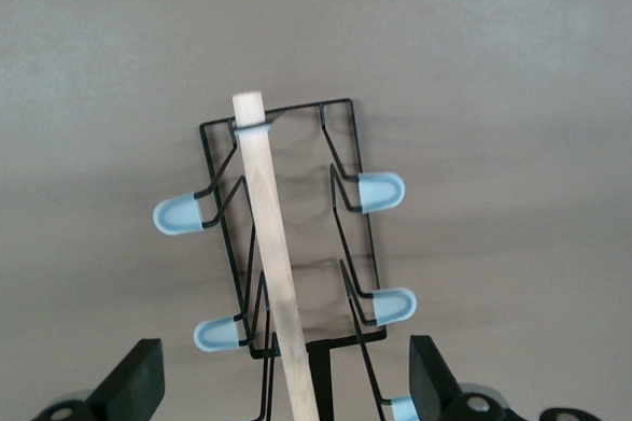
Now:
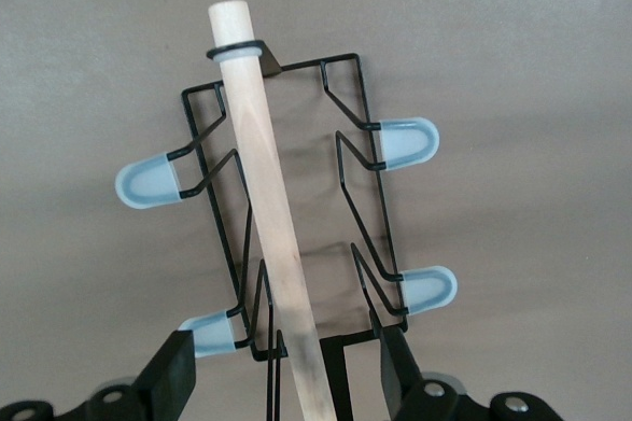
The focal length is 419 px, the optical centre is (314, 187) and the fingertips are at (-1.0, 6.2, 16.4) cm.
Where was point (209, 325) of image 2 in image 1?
[219, 327]
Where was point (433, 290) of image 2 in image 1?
[397, 306]
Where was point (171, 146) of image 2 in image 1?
[194, 182]
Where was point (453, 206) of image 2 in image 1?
[430, 231]
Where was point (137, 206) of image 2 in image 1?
[168, 232]
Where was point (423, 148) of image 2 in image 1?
[392, 196]
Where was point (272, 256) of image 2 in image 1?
[273, 285]
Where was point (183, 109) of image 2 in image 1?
[200, 139]
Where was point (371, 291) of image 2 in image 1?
[353, 303]
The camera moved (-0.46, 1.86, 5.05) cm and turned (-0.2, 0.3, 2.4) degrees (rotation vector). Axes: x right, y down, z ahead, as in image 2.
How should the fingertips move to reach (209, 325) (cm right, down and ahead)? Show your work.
Same point in image 1: (219, 327)
Lens distortion: small
Without the rotation = (219, 327) rotated by (0.2, -0.3, -2.4) degrees = (223, 329)
Shift in x = 223 - 209 = 14 px
Pixels from centre = 223 - 314 = -91 px
Depth = (focal length * move right - pixels from centre * move ahead) / shift = (419 * (-0.46) - (-91) * 5.05) / 14 = (-192.74 - (-459.55)) / 14 = 266.81 / 14 = 19.1 cm
Right of the camera = (x - centre x) * depth / focal length = (209 - 314) * 19.1 / 419 = -4.8 cm
Down from the camera = (y - centre y) * depth / focal length = (325 - 187) * 19.1 / 419 = 6.3 cm
Offset = (right, down, depth) - fingertips = (-4.8, 6.3, 19.1) - (-1.0, 6.2, 16.4) = (-3.8, 0.1, 2.7) cm
Between the fingers? no
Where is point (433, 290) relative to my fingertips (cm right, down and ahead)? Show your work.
Same point in image 1: (397, 306)
Lens distortion: small
Without the rotation = (397, 306) rotated by (0.2, -0.3, -2.4) degrees = (400, 301)
Shift in x = 400 - 433 = -33 px
Pixels from centre = 400 - 314 = 86 px
Depth = (focal length * move right - pixels from centre * move ahead) / shift = (419 * (-0.46) - 86 * 5.05) / (-33) = (-192.74 - 434.3) / (-33) = -627.04 / (-33) = 19.0 cm
Right of the camera = (x - centre x) * depth / focal length = (433 - 314) * 19.0 / 419 = 5.4 cm
Down from the camera = (y - centre y) * depth / focal length = (290 - 187) * 19.0 / 419 = 4.7 cm
Offset = (right, down, depth) - fingertips = (5.4, 4.7, 19.0) - (-1.0, 6.2, 16.4) = (6.4, -1.5, 2.6) cm
Between the fingers? no
